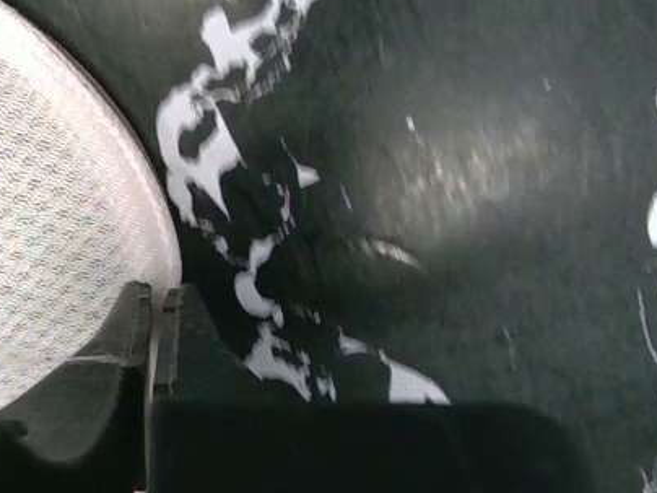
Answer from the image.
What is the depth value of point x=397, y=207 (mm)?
145 mm
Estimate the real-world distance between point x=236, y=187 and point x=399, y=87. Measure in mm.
37 mm
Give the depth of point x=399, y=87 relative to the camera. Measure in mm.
137 mm
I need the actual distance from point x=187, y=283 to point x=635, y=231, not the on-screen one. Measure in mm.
87 mm
